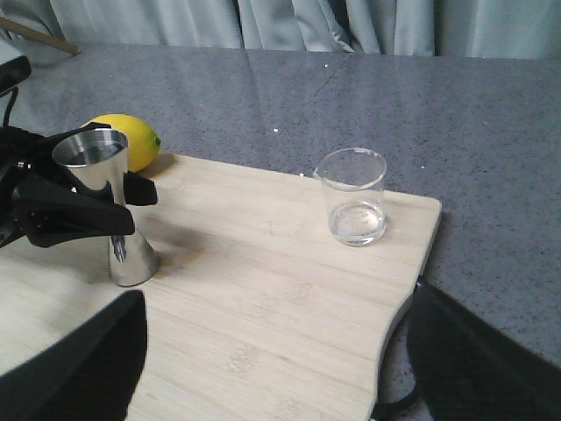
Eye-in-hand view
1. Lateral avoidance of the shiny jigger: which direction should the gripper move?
right
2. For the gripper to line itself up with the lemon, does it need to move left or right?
left
